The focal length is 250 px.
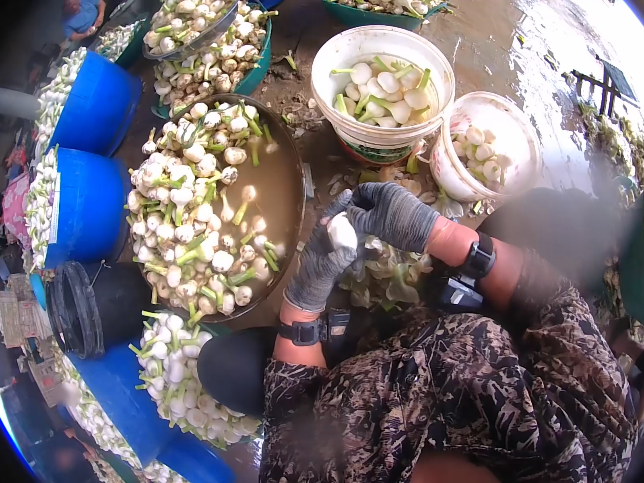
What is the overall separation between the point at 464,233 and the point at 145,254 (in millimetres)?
744

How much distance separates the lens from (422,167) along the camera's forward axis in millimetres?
675

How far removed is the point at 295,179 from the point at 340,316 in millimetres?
343

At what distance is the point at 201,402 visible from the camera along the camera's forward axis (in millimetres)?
547

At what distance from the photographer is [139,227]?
1.743ft

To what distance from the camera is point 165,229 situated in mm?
514

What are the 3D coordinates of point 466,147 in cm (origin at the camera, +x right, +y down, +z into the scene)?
(41.4, -27.5, 59.0)

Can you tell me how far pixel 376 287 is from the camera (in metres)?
0.67

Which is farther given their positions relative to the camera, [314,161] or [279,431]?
[314,161]

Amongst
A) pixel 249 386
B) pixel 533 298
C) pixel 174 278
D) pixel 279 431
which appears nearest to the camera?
pixel 533 298

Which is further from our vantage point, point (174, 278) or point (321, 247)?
point (174, 278)

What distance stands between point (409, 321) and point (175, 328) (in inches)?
24.76

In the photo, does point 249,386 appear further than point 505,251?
Yes

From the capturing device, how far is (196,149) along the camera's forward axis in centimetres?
50.2

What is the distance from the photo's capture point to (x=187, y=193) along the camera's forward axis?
0.49 meters

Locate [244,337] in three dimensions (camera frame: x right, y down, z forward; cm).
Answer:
(-13.6, 16.5, 39.3)

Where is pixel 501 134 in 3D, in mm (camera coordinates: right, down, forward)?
(466, -286, 477)

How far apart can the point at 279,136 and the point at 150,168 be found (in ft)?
1.04

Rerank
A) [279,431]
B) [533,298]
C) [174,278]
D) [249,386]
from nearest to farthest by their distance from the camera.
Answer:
[533,298] → [279,431] → [249,386] → [174,278]

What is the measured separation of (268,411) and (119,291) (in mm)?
772

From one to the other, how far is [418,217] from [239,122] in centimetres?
48.6

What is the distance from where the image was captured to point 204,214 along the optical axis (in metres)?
0.57

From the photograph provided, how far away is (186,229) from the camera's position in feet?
1.71
